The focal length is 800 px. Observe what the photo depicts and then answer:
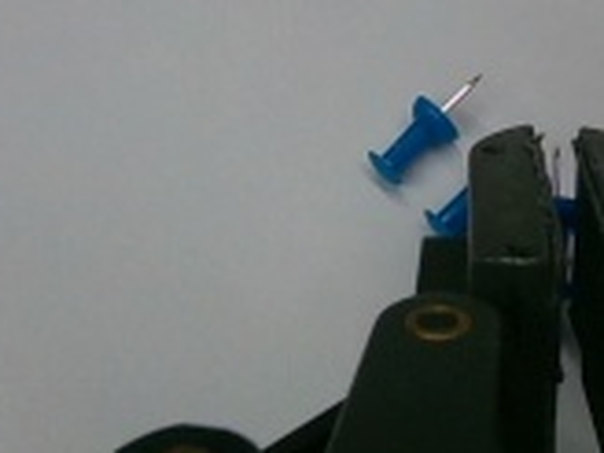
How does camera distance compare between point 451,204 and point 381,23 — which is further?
point 381,23

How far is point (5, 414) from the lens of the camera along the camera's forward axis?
4.94 inches

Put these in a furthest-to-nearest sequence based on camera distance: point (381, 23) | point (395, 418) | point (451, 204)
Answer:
point (381, 23) → point (451, 204) → point (395, 418)

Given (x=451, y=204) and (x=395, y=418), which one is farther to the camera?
(x=451, y=204)

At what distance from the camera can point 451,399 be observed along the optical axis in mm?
62

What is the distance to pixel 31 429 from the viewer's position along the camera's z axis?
12.3 centimetres

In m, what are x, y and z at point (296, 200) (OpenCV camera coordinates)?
(0.000, -0.004, 0.127)

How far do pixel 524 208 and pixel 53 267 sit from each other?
0.079m

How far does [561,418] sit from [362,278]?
40mm

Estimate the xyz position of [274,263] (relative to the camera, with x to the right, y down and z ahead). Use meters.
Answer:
(-0.003, 0.005, 0.124)

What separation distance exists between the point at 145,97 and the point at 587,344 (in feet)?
0.293

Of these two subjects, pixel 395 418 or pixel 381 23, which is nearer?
pixel 395 418

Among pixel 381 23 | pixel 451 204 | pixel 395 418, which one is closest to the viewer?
pixel 395 418

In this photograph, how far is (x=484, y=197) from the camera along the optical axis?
0.285ft

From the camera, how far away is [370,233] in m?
0.122

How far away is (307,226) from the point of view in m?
0.125

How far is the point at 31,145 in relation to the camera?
0.478ft

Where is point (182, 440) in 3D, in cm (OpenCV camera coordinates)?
(-0.8, 1.6, 6.6)

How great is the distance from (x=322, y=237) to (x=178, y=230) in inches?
0.90

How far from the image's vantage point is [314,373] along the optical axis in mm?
115

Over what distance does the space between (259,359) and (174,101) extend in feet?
0.160

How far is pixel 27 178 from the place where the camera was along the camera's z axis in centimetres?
14.3
